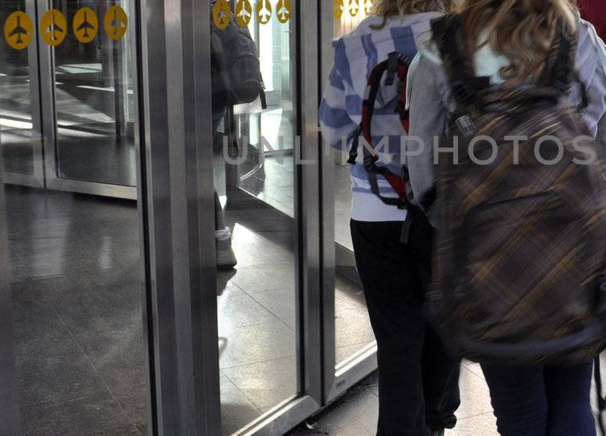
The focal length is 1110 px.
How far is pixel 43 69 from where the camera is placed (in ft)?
8.93

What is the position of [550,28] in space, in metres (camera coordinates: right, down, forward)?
(0.56, -0.43, 2.46)

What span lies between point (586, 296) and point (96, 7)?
146 cm

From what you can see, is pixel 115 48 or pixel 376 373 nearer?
pixel 115 48

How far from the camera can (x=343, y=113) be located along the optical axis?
3090mm

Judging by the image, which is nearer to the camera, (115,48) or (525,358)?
(525,358)

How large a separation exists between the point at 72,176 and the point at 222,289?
2.28 ft

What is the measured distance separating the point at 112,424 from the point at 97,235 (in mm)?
565

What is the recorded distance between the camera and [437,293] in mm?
2405

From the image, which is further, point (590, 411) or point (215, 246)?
point (215, 246)

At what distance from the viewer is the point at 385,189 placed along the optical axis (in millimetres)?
3044

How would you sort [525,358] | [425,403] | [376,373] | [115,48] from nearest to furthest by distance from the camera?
1. [525,358]
2. [115,48]
3. [425,403]
4. [376,373]

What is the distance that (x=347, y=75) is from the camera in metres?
3.03

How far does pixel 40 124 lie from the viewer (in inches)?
106

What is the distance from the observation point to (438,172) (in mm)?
2438

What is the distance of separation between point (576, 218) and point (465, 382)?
2.18 meters

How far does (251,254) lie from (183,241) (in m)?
0.56

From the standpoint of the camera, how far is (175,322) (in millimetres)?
3258

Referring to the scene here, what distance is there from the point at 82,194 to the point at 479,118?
1.20 m

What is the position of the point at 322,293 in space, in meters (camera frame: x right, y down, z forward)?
(0.07, 0.27, 4.00)

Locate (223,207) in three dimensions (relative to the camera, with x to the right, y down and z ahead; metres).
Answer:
(-0.25, -0.03, 3.50)

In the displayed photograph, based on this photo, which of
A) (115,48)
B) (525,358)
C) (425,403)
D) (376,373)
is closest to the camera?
(525,358)

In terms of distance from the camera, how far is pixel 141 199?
312cm
